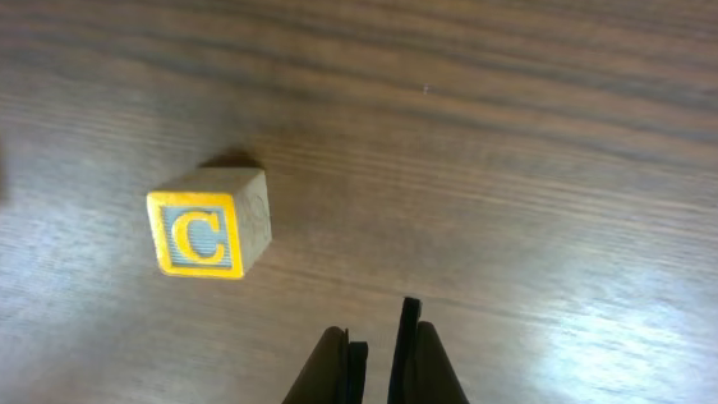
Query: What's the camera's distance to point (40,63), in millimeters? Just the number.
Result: 151
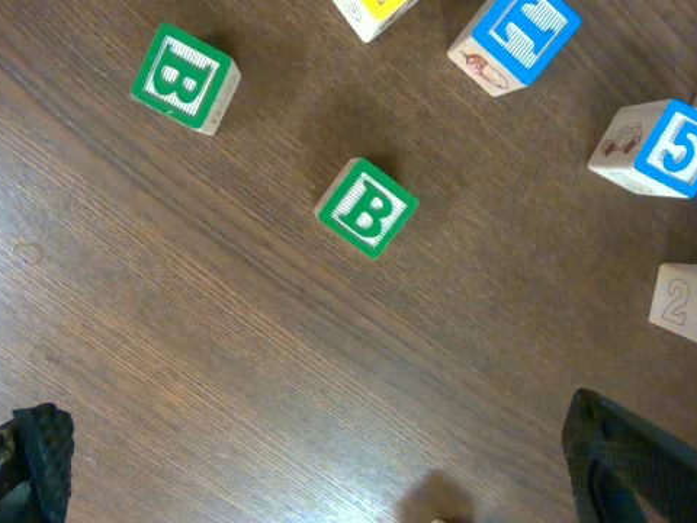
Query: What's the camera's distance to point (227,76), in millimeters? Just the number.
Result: 176
